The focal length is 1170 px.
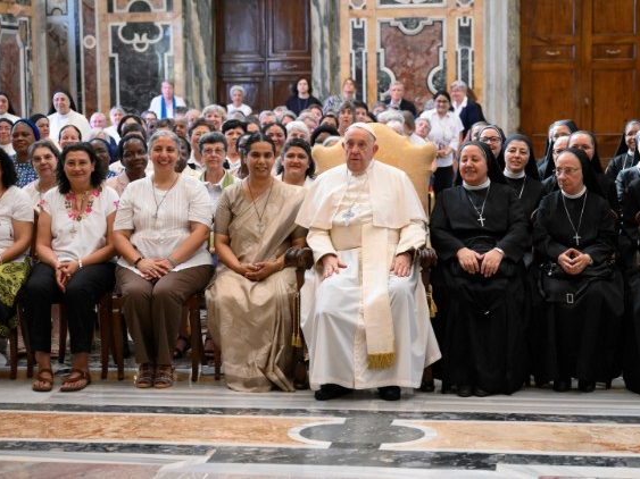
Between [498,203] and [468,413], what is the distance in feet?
3.98

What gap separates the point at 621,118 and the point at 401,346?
29.6ft

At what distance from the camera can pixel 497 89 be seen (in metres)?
13.5

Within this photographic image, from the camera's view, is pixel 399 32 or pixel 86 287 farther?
pixel 399 32

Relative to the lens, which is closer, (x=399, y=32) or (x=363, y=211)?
(x=363, y=211)

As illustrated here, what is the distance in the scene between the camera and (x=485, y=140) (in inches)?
277

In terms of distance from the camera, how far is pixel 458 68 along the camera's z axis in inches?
529

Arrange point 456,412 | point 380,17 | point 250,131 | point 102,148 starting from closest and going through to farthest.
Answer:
point 456,412, point 102,148, point 250,131, point 380,17

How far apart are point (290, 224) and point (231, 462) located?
6.20ft

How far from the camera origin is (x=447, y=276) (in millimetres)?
5760

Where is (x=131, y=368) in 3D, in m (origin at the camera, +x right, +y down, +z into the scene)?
(-1.01, 0.69, 6.30)

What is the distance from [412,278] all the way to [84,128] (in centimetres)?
683

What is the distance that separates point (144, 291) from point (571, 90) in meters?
9.09

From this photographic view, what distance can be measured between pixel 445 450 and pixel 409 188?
172cm

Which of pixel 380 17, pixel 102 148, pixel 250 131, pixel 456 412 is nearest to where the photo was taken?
pixel 456 412

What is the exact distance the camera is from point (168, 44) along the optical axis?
13900 mm

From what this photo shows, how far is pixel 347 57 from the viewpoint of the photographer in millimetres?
13615

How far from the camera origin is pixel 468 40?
13438mm

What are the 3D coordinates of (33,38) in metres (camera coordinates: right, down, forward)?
(-3.38, -2.38, 13.87)

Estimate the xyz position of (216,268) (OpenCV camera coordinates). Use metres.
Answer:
(-0.55, 0.15, 6.22)

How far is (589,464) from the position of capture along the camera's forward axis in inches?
170

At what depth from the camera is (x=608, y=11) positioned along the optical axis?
13.7 meters
